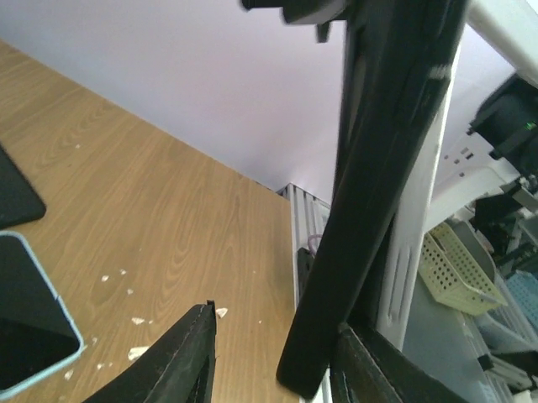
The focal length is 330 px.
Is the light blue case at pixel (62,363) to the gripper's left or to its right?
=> left
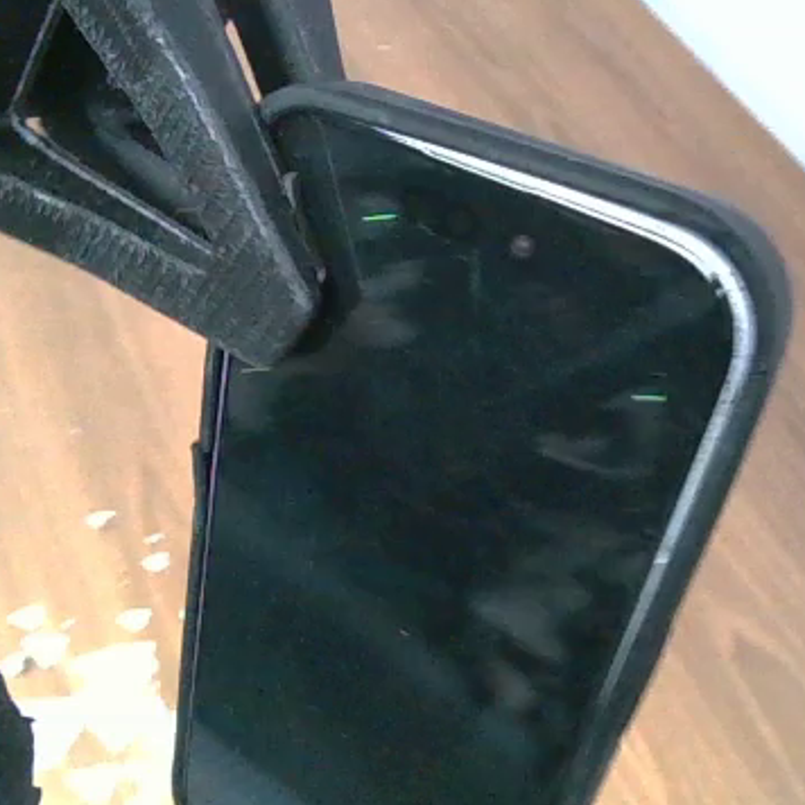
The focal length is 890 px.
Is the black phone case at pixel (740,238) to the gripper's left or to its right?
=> right
